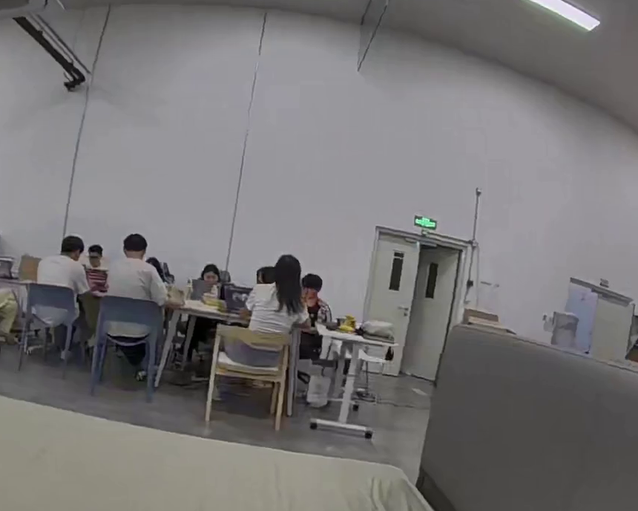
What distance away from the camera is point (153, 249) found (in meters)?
5.862

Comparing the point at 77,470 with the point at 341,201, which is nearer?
the point at 77,470

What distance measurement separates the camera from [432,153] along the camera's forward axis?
657.8 centimetres

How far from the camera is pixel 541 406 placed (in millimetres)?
749

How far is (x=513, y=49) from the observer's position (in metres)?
6.352

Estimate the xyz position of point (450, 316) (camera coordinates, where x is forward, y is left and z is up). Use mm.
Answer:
(6639, -2139, -903)

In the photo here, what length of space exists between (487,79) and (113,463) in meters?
7.796

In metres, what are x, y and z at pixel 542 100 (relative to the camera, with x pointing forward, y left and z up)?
(6.995, -4.157, 2.958)

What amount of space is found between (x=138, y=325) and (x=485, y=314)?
5349 millimetres

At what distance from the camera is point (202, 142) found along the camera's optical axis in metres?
6.065

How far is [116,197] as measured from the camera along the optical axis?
5.828 metres

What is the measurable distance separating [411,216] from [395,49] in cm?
281.0

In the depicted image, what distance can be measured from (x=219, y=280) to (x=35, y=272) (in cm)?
206.8

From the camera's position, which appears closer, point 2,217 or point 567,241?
point 2,217

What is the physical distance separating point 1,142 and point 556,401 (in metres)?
7.751

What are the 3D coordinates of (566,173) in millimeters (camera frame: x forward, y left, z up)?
(6988, -4518, 1658)

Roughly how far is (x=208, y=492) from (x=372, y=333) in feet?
8.134

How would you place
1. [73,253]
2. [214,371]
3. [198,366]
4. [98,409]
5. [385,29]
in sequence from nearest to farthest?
1. [98,409]
2. [214,371]
3. [73,253]
4. [198,366]
5. [385,29]

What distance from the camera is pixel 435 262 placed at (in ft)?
22.376

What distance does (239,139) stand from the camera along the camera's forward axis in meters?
6.147

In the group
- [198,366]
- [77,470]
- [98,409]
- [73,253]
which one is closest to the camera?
[77,470]

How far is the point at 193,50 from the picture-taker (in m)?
6.136

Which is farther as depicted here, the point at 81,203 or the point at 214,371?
the point at 81,203
